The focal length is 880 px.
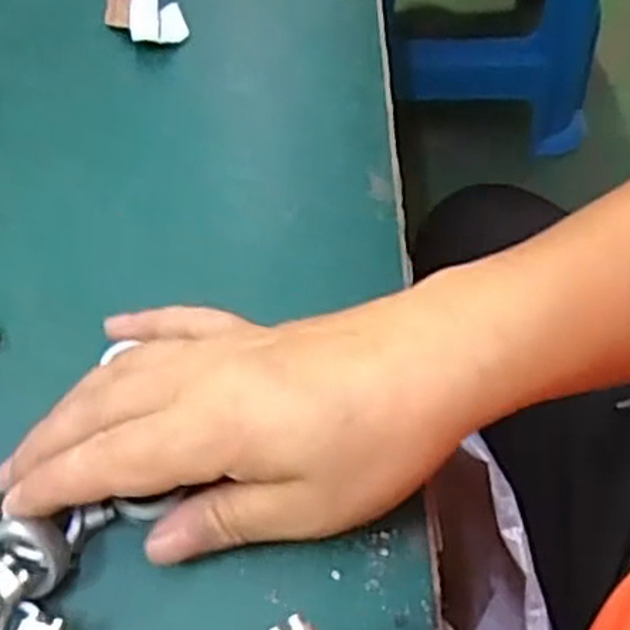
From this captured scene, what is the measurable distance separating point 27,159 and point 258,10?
12.4cm

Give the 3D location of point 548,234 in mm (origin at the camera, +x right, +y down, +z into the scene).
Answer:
(81, -27, 304)

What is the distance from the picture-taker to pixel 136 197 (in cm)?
36.3

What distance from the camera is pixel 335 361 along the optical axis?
259 millimetres

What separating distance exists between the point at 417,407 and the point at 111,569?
12.1cm

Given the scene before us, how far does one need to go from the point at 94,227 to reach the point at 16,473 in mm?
113

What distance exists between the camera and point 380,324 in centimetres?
27.0

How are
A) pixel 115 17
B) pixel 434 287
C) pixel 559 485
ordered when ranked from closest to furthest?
1. pixel 434 287
2. pixel 115 17
3. pixel 559 485

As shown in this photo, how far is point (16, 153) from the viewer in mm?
375

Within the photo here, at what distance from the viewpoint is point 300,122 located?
0.382 m

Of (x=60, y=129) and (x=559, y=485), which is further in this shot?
(x=559, y=485)

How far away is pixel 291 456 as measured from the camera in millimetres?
252

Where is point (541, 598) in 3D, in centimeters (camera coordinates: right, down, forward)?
(12.9, 16.2, 48.8)

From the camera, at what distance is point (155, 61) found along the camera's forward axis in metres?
0.395

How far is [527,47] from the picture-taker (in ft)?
3.521

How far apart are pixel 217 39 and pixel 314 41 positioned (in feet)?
0.139

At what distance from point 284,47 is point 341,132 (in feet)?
0.178

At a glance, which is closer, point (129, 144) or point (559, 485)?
point (129, 144)

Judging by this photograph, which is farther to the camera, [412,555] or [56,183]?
[56,183]

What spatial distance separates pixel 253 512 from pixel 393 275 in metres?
0.118

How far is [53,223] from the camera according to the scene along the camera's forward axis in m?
0.360

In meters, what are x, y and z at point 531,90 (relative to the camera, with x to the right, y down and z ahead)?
(0.274, -0.283, 1.123)

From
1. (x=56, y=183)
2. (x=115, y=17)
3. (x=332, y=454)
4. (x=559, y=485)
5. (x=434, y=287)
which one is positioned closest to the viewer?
(x=332, y=454)
